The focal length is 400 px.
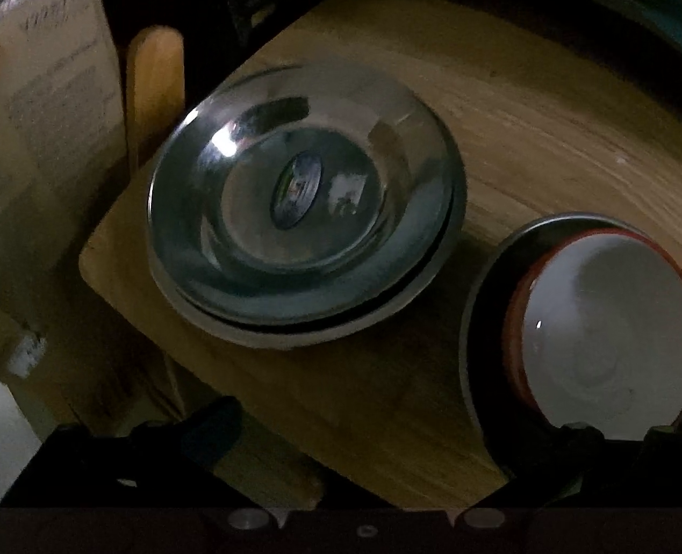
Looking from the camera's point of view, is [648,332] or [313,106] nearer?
[648,332]

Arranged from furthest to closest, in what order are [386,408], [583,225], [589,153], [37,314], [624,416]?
[37,314]
[589,153]
[386,408]
[583,225]
[624,416]

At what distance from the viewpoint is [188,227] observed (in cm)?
19.3

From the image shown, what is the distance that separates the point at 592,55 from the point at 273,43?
10.36 inches

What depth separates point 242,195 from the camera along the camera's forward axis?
20.9cm

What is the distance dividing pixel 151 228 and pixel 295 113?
0.10 m

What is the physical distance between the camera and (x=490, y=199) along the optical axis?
8.16 inches

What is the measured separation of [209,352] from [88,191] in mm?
190

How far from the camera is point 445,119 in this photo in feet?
0.76

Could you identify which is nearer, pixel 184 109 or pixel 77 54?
pixel 77 54

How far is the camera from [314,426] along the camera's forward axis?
0.566 feet

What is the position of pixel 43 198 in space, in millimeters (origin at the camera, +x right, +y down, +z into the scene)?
(-220, -62, 231)

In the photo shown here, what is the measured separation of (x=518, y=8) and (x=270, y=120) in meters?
0.26

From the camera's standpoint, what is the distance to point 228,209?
0.20 metres

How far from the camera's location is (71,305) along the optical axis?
0.31 metres

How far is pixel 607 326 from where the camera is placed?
0.427 feet

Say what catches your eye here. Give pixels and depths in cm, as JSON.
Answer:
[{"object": "white bowl", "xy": [610, 323], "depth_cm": 13.0}]

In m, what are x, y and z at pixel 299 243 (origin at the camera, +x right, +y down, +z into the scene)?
(-0.021, -0.017, 0.200)
